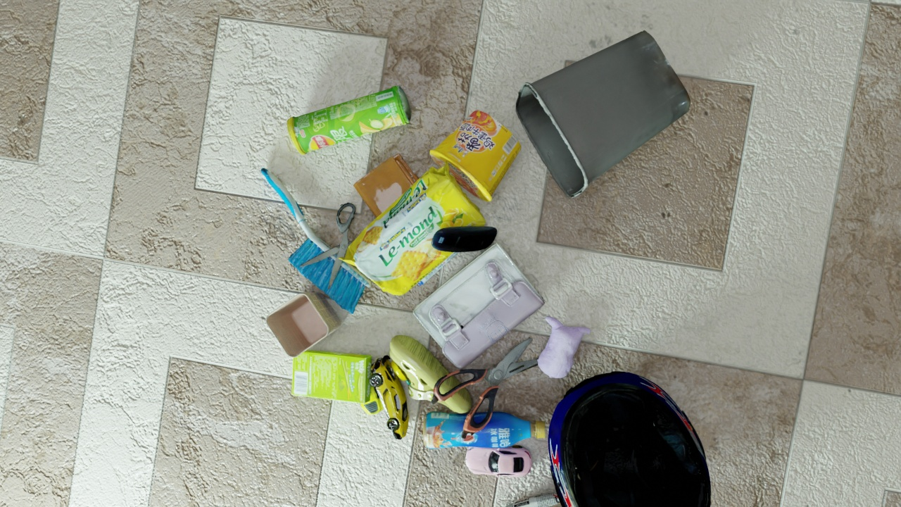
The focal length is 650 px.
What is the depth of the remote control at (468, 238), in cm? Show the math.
Opposite edges: (431, 240), (495, 238)
Real size parallel to the image plane ≈ 11.3 cm
Size in pixels = sqrt((495 - 431)^2 + (240 - 238)^2) = 64 px
Distance = focal length * real size / size in pixels = 650 * 11.3 / 64 = 114.8 cm
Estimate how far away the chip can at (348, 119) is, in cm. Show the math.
Opposite edges: (290, 139), (408, 103)
Real size parallel to the image plane ≈ 22.7 cm
Size in pixels = sqrt((408 - 290)^2 + (139 - 103)^2) = 123 px
Distance = focal length * real size / size in pixels = 650 * 22.7 / 123 = 120.0 cm
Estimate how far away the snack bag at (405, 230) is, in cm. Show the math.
Opposite edges: (366, 279), (463, 191)
Real size parallel to the image plane ≈ 23.1 cm
Size in pixels = sqrt((463 - 366)^2 + (279 - 191)^2) = 131 px
Distance = focal length * real size / size in pixels = 650 * 23.1 / 131 = 114.6 cm
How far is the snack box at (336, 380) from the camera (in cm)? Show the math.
Opposite edges: (292, 373), (368, 379)
Real size parallel to the image plane ≈ 14.2 cm
Size in pixels = sqrt((368 - 292)^2 + (379 - 373)^2) = 76 px
Distance = focal length * real size / size in pixels = 650 * 14.2 / 76 = 121.4 cm
